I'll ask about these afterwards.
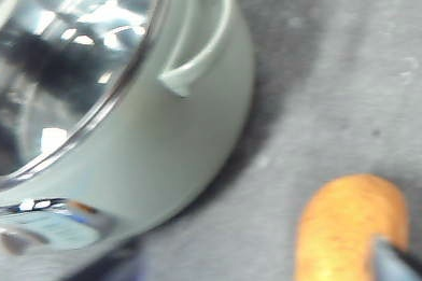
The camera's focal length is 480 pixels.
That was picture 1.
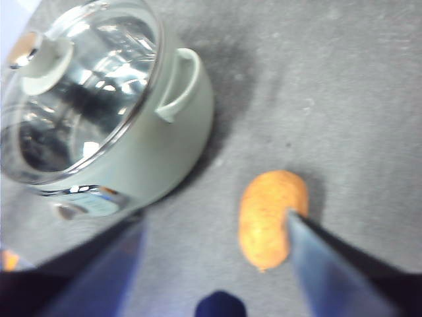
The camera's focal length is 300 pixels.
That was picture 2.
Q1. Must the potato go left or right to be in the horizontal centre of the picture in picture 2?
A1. left

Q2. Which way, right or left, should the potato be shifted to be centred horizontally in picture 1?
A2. left

